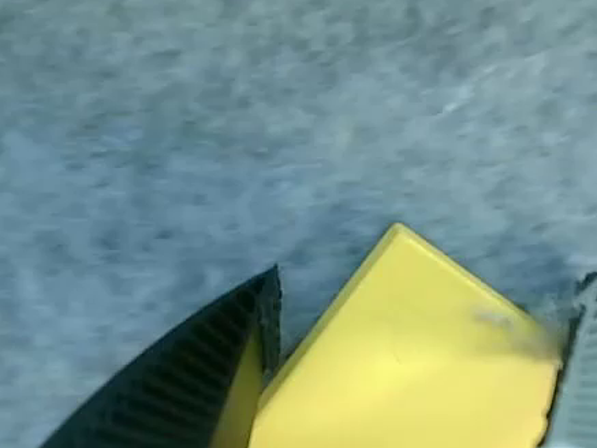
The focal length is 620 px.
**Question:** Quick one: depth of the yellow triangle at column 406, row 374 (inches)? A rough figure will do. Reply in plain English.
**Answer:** Measured from the camera, the yellow triangle at column 406, row 374 is 5 in away.

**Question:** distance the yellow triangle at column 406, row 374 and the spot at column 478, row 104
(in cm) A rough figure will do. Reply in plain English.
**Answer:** The straight-line distance between the yellow triangle at column 406, row 374 and the spot at column 478, row 104 is 5 cm.

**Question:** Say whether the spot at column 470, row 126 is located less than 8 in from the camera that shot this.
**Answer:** yep

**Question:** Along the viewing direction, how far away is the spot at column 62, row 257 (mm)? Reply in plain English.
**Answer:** In camera coordinates, the spot at column 62, row 257 has a depth of 122 mm.

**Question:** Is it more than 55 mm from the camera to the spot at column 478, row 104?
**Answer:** yep

